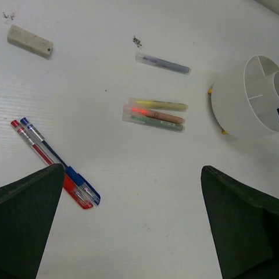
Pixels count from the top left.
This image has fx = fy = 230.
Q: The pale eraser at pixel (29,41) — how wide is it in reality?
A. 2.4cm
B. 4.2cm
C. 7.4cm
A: A.
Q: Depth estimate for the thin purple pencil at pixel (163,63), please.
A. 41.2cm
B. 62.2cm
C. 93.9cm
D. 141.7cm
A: A.
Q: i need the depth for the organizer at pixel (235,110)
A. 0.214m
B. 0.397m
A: B.
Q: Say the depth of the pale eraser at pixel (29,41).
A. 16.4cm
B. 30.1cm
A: B.
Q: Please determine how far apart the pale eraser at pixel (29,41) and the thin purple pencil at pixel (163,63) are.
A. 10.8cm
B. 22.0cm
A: B.
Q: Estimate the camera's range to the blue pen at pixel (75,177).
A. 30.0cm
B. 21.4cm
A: A.
